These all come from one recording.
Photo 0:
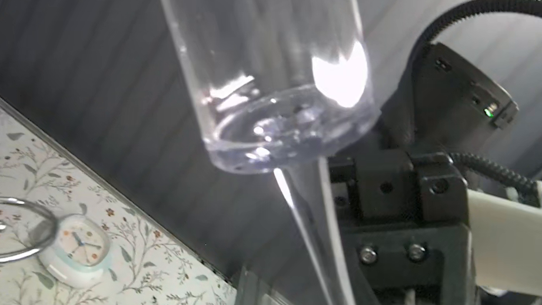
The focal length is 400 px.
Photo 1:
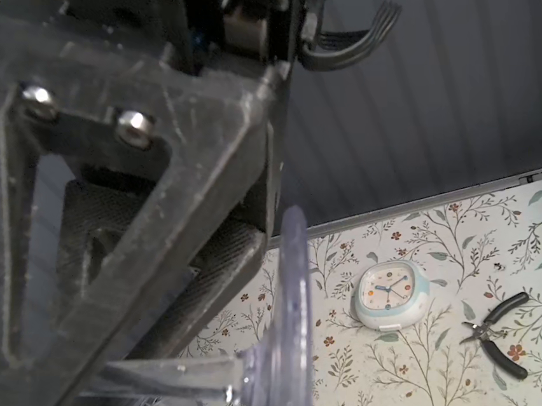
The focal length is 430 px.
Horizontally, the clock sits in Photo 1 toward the right.
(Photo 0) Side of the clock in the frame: left.
